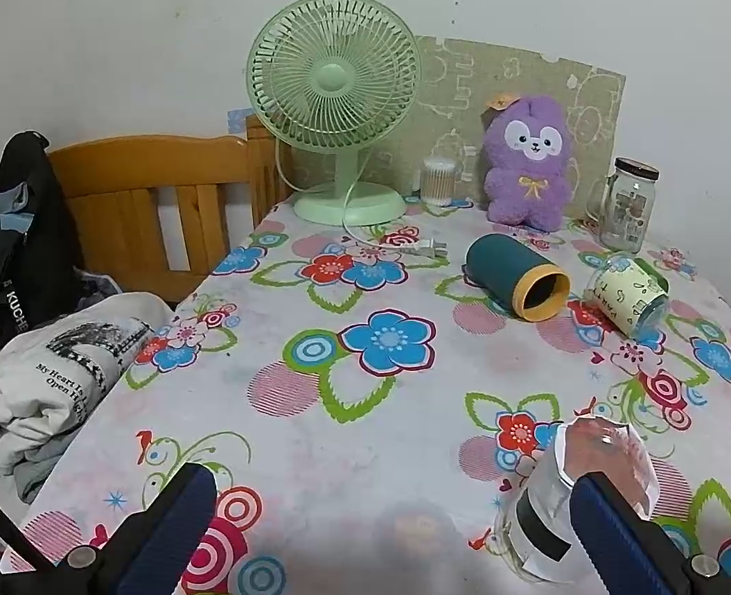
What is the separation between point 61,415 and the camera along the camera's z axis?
1.250 ft

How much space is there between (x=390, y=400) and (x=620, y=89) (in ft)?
2.191

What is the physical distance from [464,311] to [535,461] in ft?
0.614

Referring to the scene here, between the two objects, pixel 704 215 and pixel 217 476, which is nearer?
pixel 217 476

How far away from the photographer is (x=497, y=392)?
31.7 centimetres

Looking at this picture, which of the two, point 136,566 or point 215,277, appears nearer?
point 136,566

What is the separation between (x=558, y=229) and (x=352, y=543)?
0.584m

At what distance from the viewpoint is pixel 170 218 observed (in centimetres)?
82.6

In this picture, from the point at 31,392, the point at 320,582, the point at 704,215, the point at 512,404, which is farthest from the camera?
the point at 704,215

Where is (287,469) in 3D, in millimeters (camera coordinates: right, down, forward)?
(-51, 108, 254)

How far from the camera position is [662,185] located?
641mm

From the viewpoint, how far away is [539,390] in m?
0.318

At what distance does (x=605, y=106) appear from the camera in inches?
23.68

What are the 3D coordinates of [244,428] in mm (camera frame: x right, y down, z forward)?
(-86, 91, 282)

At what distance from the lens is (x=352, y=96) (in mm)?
482

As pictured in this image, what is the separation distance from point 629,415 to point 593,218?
513mm

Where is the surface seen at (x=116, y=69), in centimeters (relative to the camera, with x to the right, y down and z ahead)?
(-51.1, -48.3, 67.5)

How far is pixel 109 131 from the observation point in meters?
0.744

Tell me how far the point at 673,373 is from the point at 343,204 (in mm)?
487

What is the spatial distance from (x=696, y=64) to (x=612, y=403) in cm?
68.7

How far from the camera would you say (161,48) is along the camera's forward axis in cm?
65.1

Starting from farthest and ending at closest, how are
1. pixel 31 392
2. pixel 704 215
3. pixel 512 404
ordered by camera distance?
pixel 704 215
pixel 31 392
pixel 512 404

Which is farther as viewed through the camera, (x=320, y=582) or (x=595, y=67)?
(x=595, y=67)
